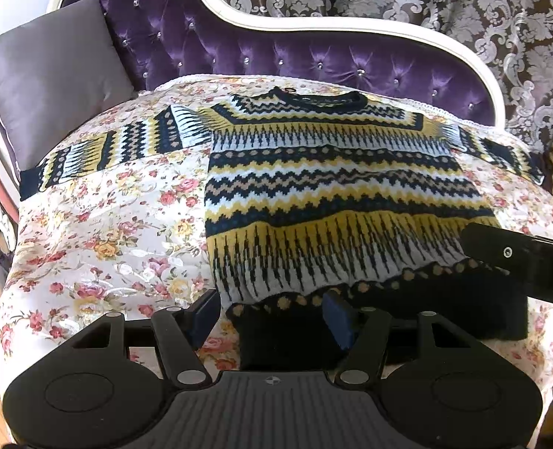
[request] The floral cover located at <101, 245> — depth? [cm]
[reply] around 24.0 cm
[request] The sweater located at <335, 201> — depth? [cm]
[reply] around 29.6 cm
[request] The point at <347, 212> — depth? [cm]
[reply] around 28.8 cm
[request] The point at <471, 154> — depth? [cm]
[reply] around 41.0 cm
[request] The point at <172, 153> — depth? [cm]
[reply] around 38.6 cm
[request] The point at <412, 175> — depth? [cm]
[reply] around 33.4 cm
